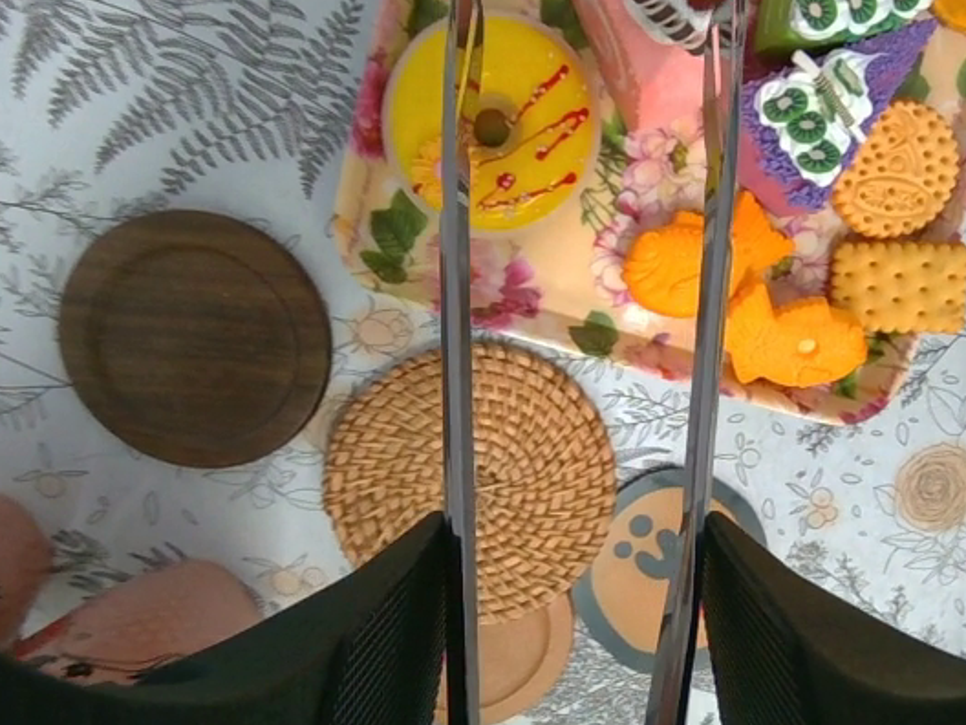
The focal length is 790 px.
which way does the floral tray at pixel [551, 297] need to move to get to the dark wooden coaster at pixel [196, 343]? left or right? left
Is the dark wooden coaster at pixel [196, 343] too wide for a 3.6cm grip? Yes.
